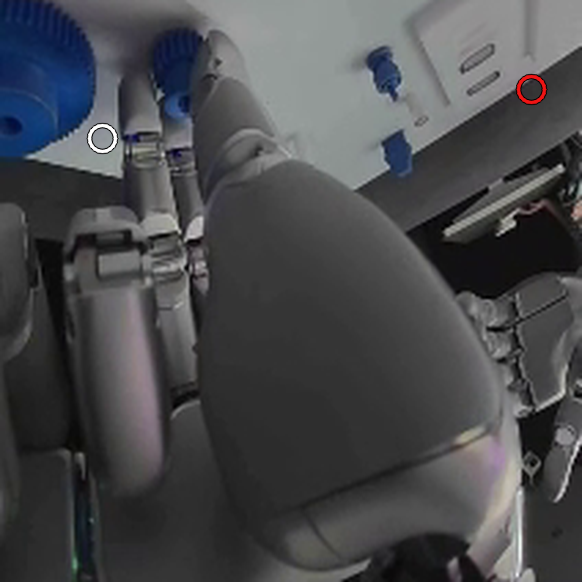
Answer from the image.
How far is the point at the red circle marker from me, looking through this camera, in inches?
Roughly 11.0 inches from the viewpoint.

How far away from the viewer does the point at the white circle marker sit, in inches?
6.0 inches from the camera.

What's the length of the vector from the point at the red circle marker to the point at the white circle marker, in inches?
About 13.9 inches apart.

